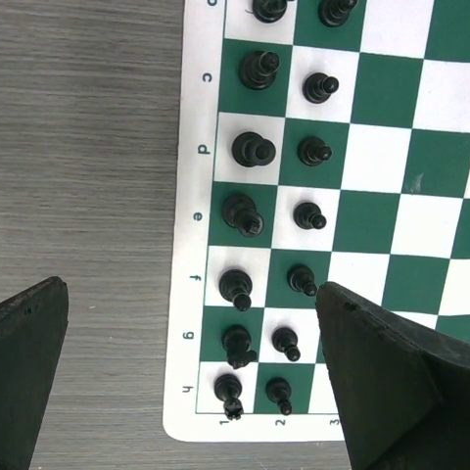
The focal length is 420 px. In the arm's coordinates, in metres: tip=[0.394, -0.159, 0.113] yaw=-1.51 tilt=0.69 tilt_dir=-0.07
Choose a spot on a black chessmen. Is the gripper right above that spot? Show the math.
Black chessmen: at (320, 87)
Spot straight below the gripper: (175, 238)
Offset right in the picture: about 0.073 m
Offset up in the picture: about 0.080 m
Picture right, in the arm's axes = (cos(yaw), sin(yaw)) = (cos(-1.51), sin(-1.51)) = (0.061, -0.998)
Picture up, in the arm's axes = (-sin(yaw), cos(yaw)) = (0.998, 0.061)
Move = offset right * picture right + offset up * picture up = 0.073 * (0.061, -0.998) + 0.080 * (0.998, 0.061) = (0.084, -0.068) m
Target = tip + move = (0.394, -0.159) + (0.084, -0.068) = (0.478, -0.227) m
Distance to move = sqrt(0.084^2 + (-0.068)^2) = 0.108 m
Lined up (within 0.02 m)? 0.108 >= 0.02, so no
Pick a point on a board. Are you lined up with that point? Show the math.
Board: at (464, 121)
Spot straight below the gripper: (175, 238)
Offset right in the picture: about 0.164 m
Offset up in the picture: about 0.065 m
Picture right, in the arm's axes = (cos(yaw), sin(yaw)) = (cos(-1.51), sin(-1.51)) = (0.061, -0.998)
Picture up, in the arm's axes = (-sin(yaw), cos(yaw)) = (0.998, 0.061)
Move = offset right * picture right + offset up * picture up = 0.164 * (0.061, -0.998) + 0.065 * (0.998, 0.061) = (0.075, -0.160) m
Target = tip + move = (0.394, -0.159) + (0.075, -0.160) = (0.469, -0.319) m
Distance to move = sqrt(0.075^2 + (-0.160)^2) = 0.177 m
Lined up (within 0.02 m)? 0.177 >= 0.02, so no
